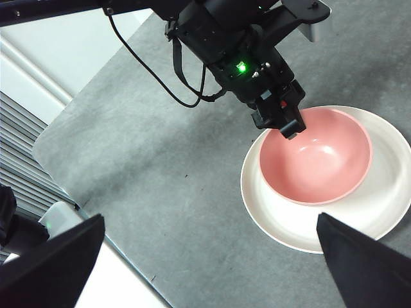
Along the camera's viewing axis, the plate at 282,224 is 36.0cm out.
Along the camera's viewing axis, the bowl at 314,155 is 39.1cm out.
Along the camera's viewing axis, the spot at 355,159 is 33.7cm out.
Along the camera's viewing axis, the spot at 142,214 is 47.2cm out.
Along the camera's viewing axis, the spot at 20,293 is 7.6cm out.
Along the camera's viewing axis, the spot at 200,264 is 38.5cm out.
